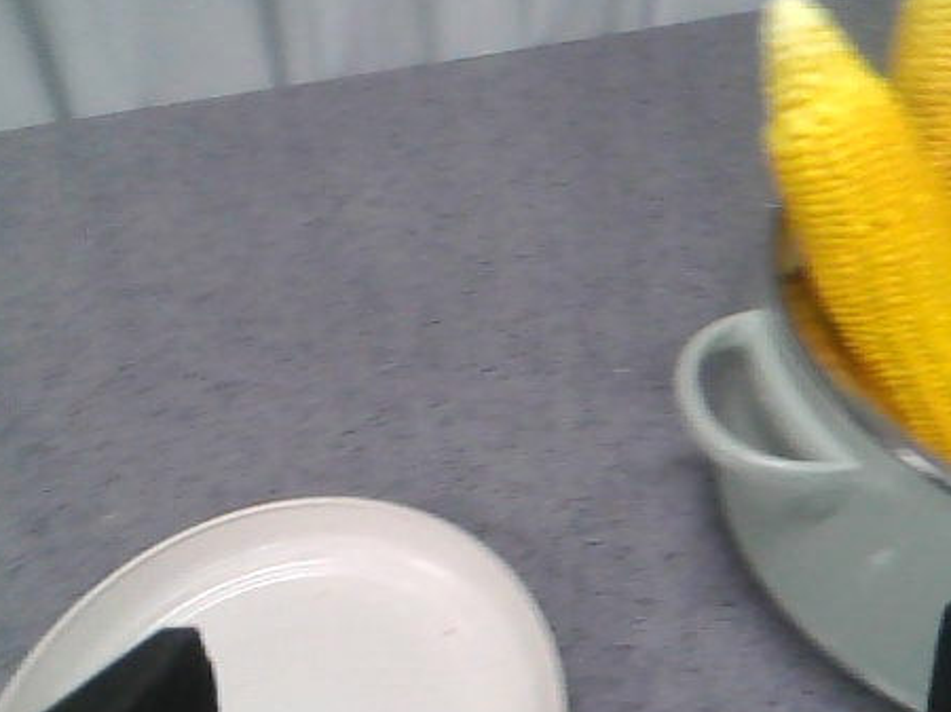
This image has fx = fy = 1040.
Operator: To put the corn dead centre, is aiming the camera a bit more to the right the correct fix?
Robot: yes
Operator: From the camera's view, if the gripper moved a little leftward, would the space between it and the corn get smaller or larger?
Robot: larger
